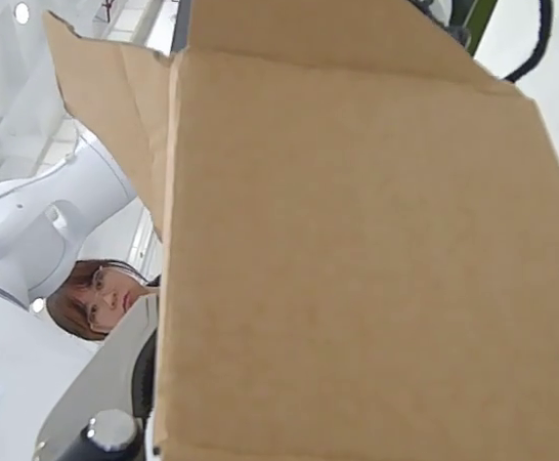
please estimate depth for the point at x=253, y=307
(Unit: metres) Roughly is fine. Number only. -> 0.07
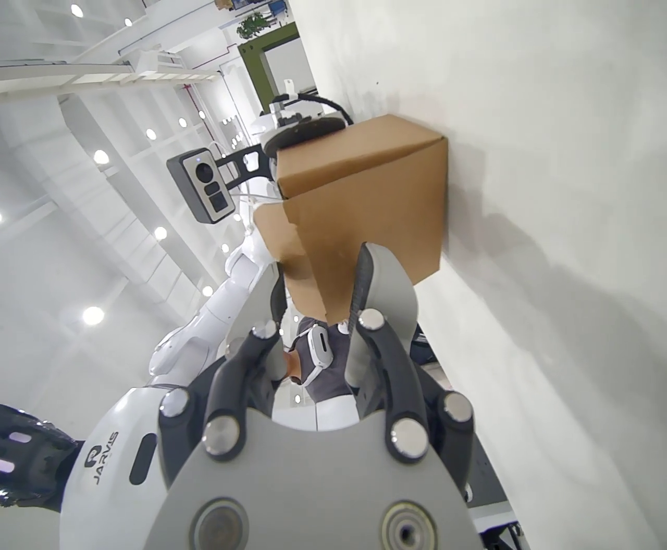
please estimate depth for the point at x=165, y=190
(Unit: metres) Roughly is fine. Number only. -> 5.21
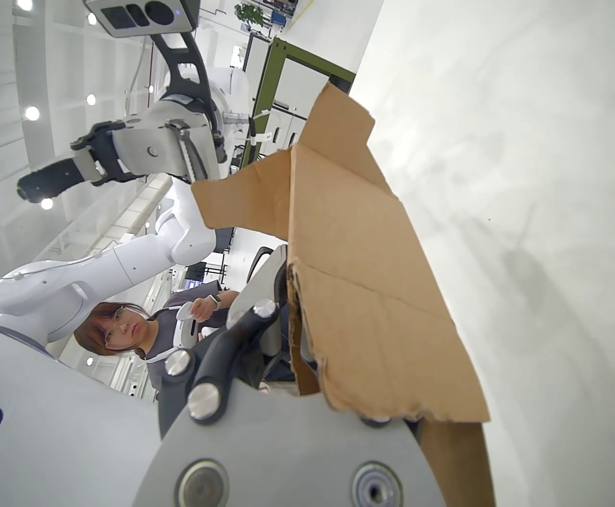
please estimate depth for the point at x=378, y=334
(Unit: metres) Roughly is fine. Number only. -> 0.07
